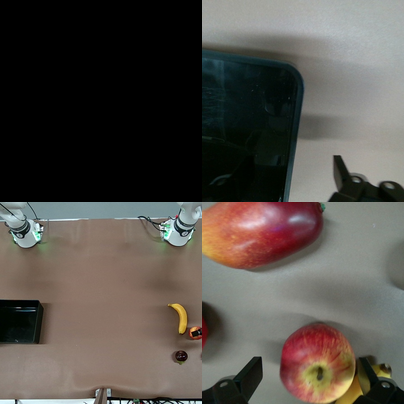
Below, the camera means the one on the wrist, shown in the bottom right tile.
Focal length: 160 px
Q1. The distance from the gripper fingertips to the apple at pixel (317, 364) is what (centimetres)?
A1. approx. 3.1 cm

